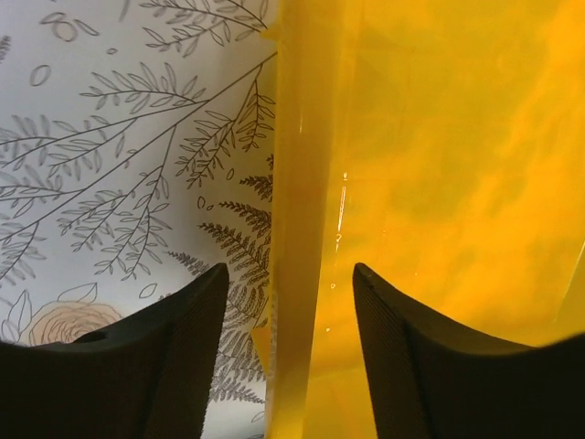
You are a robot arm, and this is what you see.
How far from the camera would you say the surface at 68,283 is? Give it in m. roughly 0.144 m
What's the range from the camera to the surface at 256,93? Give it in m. roughly 0.140 m
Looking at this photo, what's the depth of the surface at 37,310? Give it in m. roughly 0.144 m
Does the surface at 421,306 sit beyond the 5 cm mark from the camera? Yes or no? yes
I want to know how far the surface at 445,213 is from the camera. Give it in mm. roughly 191 mm
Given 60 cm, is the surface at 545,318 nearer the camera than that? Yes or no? yes
